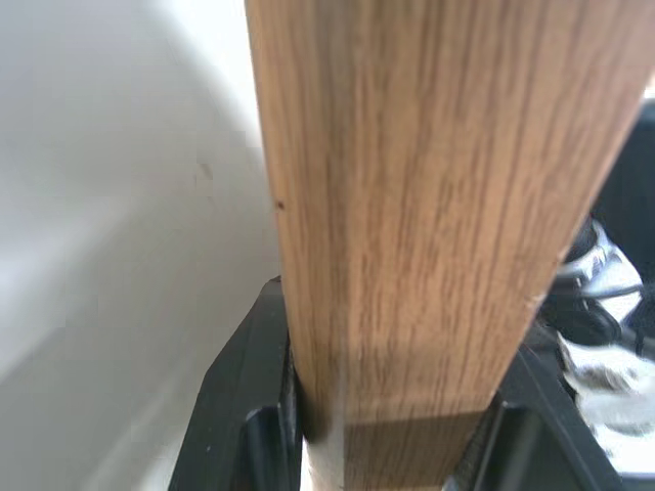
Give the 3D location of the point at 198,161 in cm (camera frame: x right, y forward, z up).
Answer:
(-4.6, 14.3, 3.1)

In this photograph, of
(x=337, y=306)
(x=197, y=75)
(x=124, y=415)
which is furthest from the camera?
(x=197, y=75)

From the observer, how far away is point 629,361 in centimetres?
28.1

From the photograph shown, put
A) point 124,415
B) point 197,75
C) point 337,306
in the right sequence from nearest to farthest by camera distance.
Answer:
point 337,306, point 124,415, point 197,75

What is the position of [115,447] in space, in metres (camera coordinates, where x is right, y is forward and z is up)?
(-0.050, 0.094, -0.047)

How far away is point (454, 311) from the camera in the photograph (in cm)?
5.0

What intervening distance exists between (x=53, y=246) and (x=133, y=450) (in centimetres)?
5.3

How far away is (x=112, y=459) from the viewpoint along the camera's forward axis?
9.3cm

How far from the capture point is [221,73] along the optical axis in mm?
170

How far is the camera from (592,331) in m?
0.286

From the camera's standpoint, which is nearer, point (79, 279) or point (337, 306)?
point (337, 306)

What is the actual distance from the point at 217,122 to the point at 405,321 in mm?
135

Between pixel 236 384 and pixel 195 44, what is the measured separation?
0.490 ft

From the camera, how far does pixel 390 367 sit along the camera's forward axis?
53mm

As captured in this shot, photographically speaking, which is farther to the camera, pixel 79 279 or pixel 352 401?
pixel 79 279

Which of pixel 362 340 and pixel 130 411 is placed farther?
pixel 130 411

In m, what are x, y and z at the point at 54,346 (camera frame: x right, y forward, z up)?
(-0.061, 0.090, -0.022)

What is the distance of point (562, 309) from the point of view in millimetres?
291

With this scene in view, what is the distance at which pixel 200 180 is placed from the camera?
0.463 ft

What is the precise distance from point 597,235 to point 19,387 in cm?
32.9

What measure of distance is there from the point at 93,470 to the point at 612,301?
31.5 cm

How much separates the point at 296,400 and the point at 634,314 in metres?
0.309

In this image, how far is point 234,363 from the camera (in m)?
0.063
